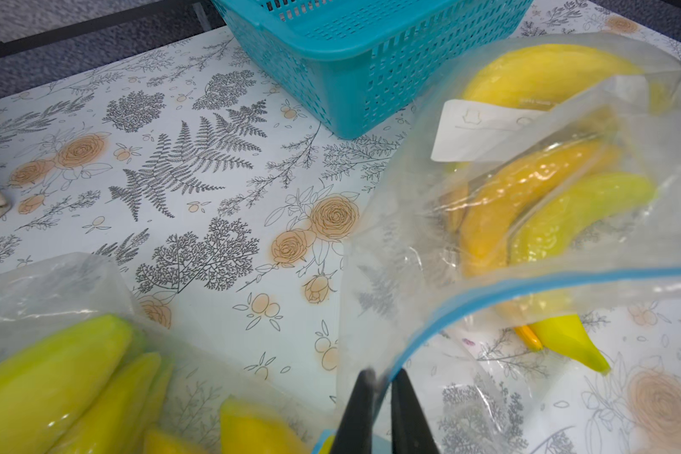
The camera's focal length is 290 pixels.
### what in-plane offset gets the end effector aligned with the basket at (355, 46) in the wrist cam view
Measure in cm. A rough figure will do. Digits only. Count right and up as positive.
(-1, 10)

### what in-plane offset gets the end effector aligned with the yellow banana at (62, 387) in the wrist cam view
Measure in cm. A rough figure will do. Digits only. Use signs: + is right and up.
(-12, -1)

### Does the TCP fall short of the basket after 22 cm along its heading? Yes or no?
no

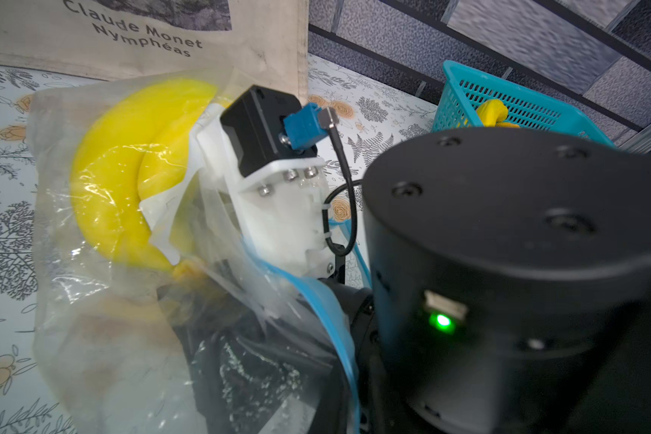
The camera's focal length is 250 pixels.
### what in-plane offset gets the end effector aligned with the banana at (131, 156) in the wrist cam view
Measure in cm. A rough figure will do. Digits only. Count right and up as positive.
(-14, 5)

### Does the TCP fall short of the banana at (131, 156) after 5 cm along its heading? Yes or no?
yes

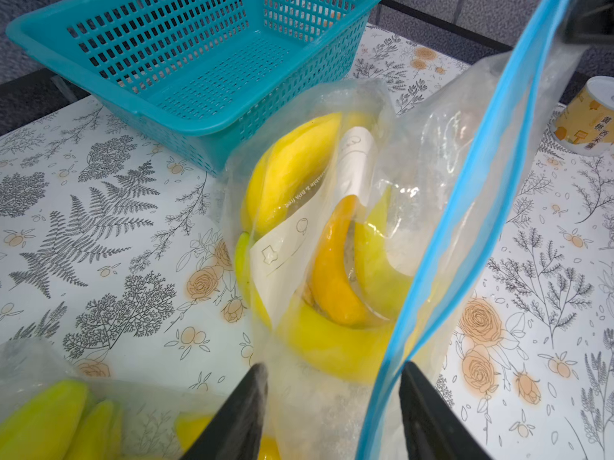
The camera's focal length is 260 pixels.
### what in-plane offset gets the end effector aligned with the yellow banana at (35, 433) in the wrist cam view
Measure in cm. A rough figure will do. Digits only. Use signs: + is right and up.
(-14, -5)

